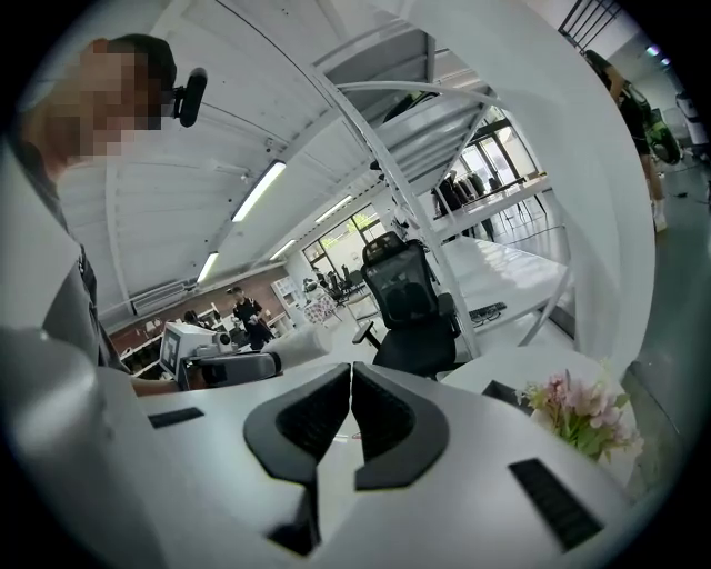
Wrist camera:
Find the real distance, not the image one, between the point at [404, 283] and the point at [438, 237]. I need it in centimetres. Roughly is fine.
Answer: Just about 72 cm.
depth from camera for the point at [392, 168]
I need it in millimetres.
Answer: It's 448 mm away.
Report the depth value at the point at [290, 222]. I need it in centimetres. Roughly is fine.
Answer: 408 cm, roughly.
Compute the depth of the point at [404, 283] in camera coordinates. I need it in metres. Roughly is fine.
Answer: The camera is 1.18 m from the point at [404, 283].
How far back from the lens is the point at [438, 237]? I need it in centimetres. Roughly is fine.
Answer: It's roughly 48 cm from the lens.
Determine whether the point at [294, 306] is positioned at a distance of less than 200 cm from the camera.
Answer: no
